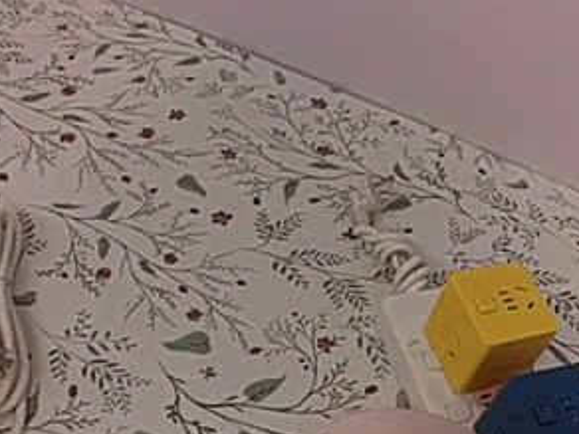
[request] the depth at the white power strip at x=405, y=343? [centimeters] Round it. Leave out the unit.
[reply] 45
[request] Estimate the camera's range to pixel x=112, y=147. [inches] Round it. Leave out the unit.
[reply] 24
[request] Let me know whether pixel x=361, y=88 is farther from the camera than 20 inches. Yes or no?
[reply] Yes
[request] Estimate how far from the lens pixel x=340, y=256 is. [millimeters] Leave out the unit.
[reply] 540
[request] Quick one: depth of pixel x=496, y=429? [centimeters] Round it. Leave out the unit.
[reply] 38
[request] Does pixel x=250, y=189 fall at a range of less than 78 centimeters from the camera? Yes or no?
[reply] Yes
